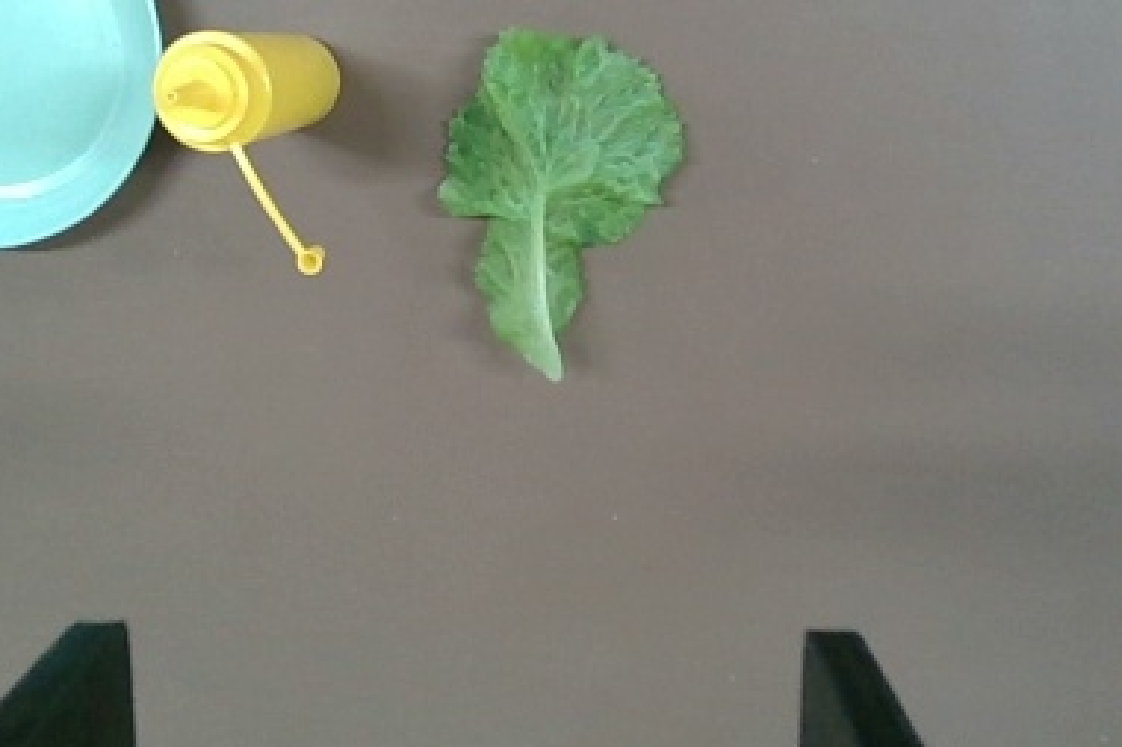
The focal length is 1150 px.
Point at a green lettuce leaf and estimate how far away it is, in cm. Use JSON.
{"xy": [568, 140], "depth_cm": 57.4}
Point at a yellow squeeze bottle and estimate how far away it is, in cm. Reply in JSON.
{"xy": [228, 90], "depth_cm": 43.8}
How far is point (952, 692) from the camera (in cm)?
64.3
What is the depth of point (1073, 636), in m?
0.64
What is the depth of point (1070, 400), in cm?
60.9
